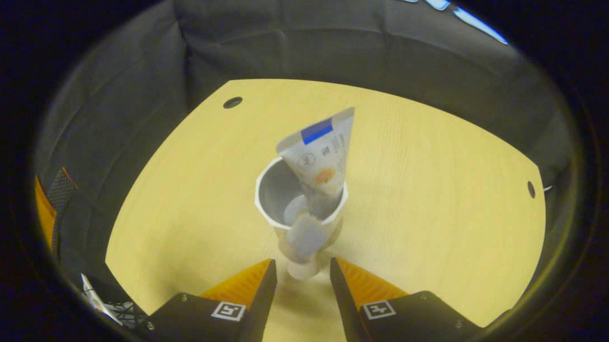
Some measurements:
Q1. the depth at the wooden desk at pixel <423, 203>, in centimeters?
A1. 22.0 cm

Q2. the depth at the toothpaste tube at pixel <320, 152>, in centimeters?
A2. 9.1 cm

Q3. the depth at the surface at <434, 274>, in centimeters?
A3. 15.8 cm

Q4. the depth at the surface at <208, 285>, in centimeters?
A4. 17.8 cm

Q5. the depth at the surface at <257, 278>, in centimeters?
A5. 10.3 cm

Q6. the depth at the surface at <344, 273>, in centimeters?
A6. 11.0 cm

